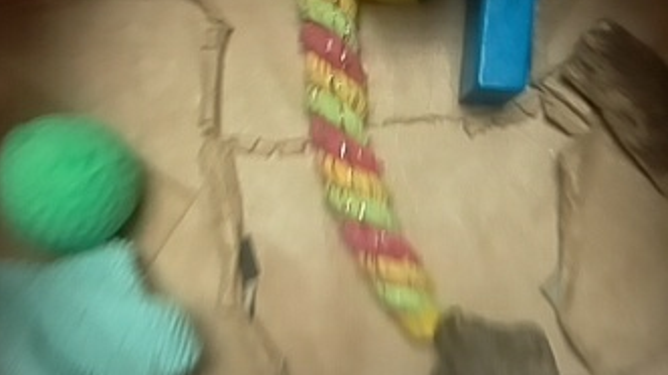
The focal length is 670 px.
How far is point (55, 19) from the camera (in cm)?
22.4
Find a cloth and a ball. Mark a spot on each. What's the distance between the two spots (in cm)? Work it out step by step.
Cloth: pixel (73, 341), depth ~ 19.3 cm
Ball: pixel (67, 178), depth ~ 18.9 cm
Offset in the image plane ~ 4.7 cm
Depth offset = 19.3 - 18.9 = 0.4 cm
Straight-line distance = sqrt(offset in the image plane**2 + depth offset**2) = sqrt(4.7**2 + 0.4**2) = 4.7 cm
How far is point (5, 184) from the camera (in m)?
0.19
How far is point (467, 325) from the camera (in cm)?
20.6
